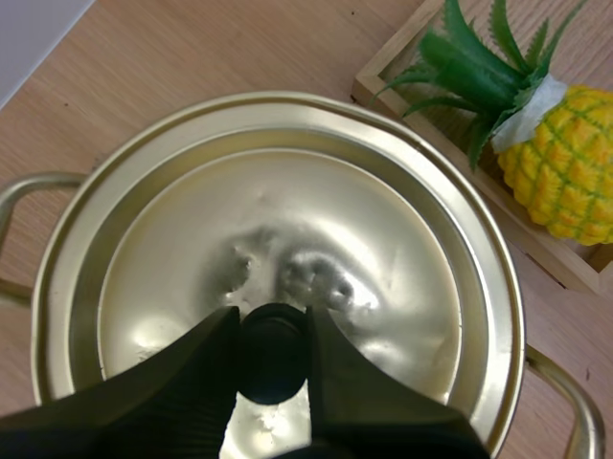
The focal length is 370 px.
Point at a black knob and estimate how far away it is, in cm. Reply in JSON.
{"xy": [275, 361], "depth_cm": 11.3}
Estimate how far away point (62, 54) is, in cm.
21.3
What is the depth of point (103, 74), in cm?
21.2
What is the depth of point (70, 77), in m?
0.213
